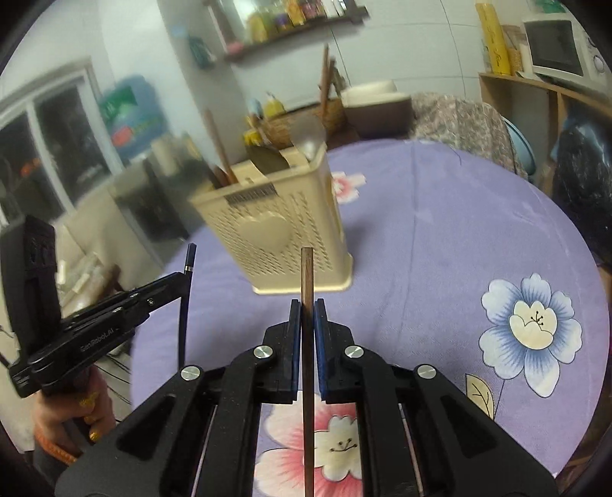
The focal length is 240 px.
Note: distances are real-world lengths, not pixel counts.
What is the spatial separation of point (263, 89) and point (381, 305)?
127.2cm

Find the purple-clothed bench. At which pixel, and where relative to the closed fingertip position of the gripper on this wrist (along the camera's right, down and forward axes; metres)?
[440,237], offset (0.177, -0.049, 0.149)

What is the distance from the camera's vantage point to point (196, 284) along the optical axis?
0.37 metres

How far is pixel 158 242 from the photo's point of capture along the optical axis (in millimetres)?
1048

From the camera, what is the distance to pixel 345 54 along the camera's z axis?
84.7 cm

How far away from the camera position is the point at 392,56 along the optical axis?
79.0 centimetres

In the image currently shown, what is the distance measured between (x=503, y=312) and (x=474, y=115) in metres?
0.70

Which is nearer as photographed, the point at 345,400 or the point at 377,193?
the point at 345,400

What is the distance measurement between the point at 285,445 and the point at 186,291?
0.16 m

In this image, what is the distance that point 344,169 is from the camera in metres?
0.53

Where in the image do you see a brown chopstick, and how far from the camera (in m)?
(307, 275), 0.120 m

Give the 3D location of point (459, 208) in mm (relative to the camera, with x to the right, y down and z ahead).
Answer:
(235, -59, 303)

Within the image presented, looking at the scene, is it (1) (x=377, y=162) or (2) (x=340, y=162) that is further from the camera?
(2) (x=340, y=162)

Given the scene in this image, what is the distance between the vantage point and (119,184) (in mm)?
831

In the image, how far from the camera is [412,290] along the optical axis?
238 mm

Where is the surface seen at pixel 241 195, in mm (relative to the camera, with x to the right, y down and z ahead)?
(-59, -46, 204)

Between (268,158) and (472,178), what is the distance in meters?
0.37

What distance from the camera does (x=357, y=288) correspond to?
26.7 cm

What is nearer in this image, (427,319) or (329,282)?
(427,319)
